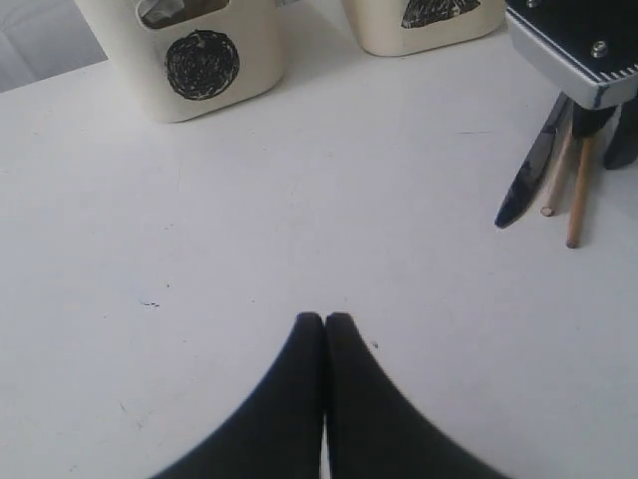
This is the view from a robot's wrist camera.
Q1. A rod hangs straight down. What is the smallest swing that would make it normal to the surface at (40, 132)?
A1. approx. 0°

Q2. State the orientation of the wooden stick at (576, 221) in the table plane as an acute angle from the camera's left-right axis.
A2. approx. 65°

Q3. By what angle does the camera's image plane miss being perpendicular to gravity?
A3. approx. 45°

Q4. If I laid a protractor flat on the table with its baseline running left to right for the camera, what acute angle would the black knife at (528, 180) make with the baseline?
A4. approx. 57°

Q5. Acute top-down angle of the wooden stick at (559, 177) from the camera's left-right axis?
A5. approx. 62°

